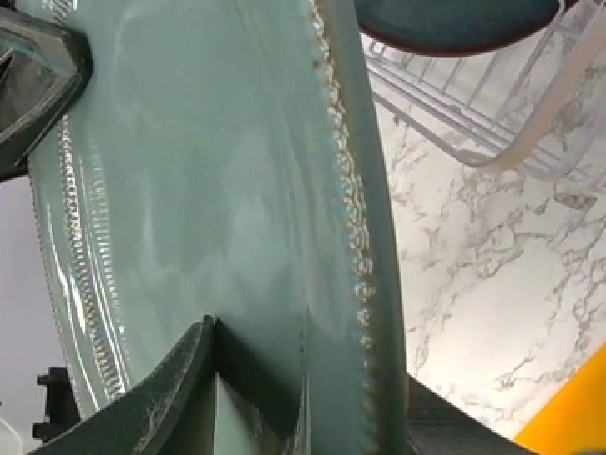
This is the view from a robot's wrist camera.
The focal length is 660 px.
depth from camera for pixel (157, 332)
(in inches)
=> 7.2 inches
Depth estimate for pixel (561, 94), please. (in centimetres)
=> 23.7 centimetres
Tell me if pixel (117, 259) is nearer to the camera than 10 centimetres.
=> nope
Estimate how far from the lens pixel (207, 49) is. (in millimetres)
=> 134 millimetres
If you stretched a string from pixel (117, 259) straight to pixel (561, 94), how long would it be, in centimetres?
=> 16.6 centimetres
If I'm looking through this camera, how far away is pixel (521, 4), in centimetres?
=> 35.9 centimetres
